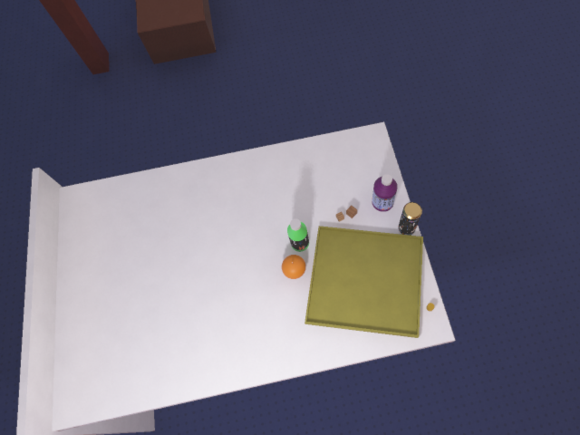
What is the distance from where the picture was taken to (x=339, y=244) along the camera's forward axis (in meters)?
1.380

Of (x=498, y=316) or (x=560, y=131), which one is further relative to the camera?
(x=560, y=131)

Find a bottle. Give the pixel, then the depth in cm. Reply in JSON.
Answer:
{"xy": [298, 236], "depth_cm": 128.5}

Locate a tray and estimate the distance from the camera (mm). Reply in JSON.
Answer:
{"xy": [366, 282], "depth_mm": 1322}

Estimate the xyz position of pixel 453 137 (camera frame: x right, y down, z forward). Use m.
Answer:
(0.852, -0.417, 2.319)

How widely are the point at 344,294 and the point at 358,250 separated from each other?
14.3 centimetres

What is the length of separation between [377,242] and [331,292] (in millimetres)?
208

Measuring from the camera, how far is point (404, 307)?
4.199ft

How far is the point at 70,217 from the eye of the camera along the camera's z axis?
1522mm

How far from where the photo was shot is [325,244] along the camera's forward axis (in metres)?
1.385

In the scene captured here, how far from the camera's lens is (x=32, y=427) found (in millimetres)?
1185

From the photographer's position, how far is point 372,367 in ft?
6.255

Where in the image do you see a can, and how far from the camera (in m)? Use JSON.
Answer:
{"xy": [410, 218], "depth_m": 1.254}

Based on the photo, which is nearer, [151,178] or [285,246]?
[285,246]

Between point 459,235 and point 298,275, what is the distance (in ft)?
3.637

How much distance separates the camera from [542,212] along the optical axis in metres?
2.100

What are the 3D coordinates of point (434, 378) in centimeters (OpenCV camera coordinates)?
(60.2, 67.0, 186.0)

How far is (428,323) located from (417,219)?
11.60 inches

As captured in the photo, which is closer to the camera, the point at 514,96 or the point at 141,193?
the point at 141,193

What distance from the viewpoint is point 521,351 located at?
186.2 centimetres
